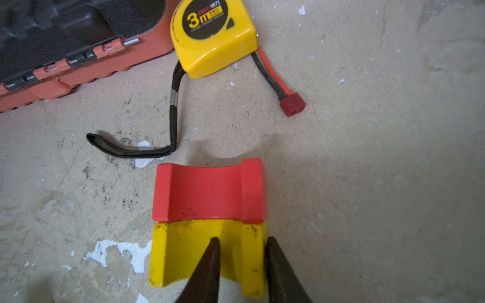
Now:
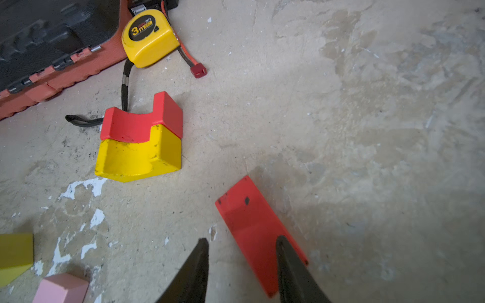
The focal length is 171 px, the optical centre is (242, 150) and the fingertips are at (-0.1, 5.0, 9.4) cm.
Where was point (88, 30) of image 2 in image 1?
[122, 13]
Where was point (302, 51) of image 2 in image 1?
[481, 106]
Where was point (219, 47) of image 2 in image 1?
[322, 66]
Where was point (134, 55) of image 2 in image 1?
[190, 62]
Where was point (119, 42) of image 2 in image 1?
[166, 34]
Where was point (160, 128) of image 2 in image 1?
[260, 235]
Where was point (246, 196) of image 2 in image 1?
out of view
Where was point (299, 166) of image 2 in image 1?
out of view
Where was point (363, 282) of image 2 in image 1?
out of view
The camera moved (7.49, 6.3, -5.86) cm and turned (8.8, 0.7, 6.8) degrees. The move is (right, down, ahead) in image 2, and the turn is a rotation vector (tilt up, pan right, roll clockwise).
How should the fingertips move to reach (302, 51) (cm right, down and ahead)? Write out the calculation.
Same point in image 1: (481, 106)
Lens distortion: small
Corrected for the turn = (481, 106) rotated by (-8.8, -0.7, -6.8) degrees = (461, 108)
Shift in x = 461 - 302 = 159 px
Pixels from centre = 461 - 242 = 219 px
Depth = (focal length * move right - pixels from centre * move ahead) / shift = (171 * 7.49 - 219 * (-5.86)) / 159 = (1280.79 - (-1283.34)) / 159 = 2564.13 / 159 = 16.1 cm
Right of the camera ≈ 5.7 cm
Down from the camera ≈ -8.7 cm
From the fingertips = (right, down, depth) - fingertips = (5.7, -8.7, 16.1) - (-0.1, 5.0, 9.4) = (5.8, -13.7, 6.7) cm
Between the fingers? no
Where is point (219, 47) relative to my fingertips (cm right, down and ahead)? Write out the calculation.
Same point in image 1: (322, 66)
Lens distortion: small
Corrected for the turn = (322, 66) rotated by (-8.8, -0.7, -6.8) degrees = (306, 89)
Shift in x = 306 - 219 = 87 px
Pixels from centre = 306 - 242 = 64 px
Depth = (focal length * move right - pixels from centre * move ahead) / shift = (171 * 7.49 - 64 * (-5.86)) / 87 = (1280.79 - (-375.04)) / 87 = 1655.83 / 87 = 19.0 cm
Right of the camera ≈ -2.5 cm
Down from the camera ≈ -10.6 cm
From the fingertips = (right, down, depth) - fingertips = (-2.5, -10.6, 19.0) - (-0.1, 5.0, 9.4) = (-2.4, -15.6, 9.6) cm
Between the fingers? no
